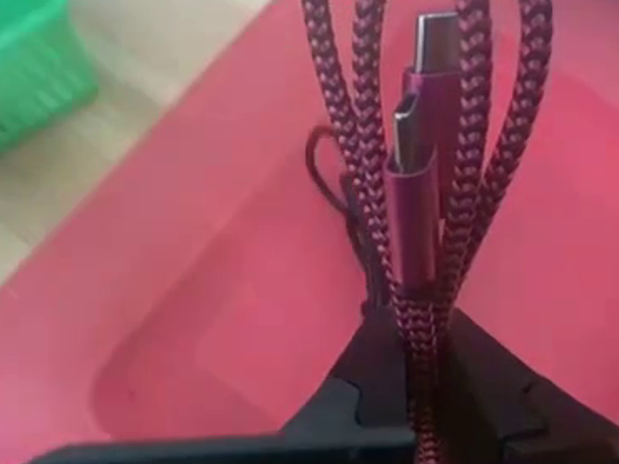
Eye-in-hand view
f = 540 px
Input: Let me know the depth of pixel <461, 124>. Answer in m. Answer in JSON.
Output: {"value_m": 0.076}
Input: Pixel <326, 151> is how far from pixel <122, 146>? Answer in m. Answer in JSON.
Output: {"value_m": 0.089}
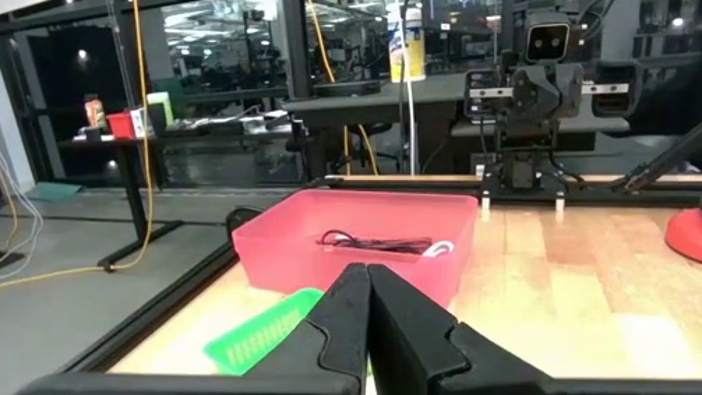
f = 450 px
Input: Let me know the depth of pixel <531, 92>. Answer in m. Answer in JSON.
Output: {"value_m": 0.533}
Input: Pixel <692, 371> is how far from pixel <0, 189>? Answer in m. Answer in JSON.
Output: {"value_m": 4.921}
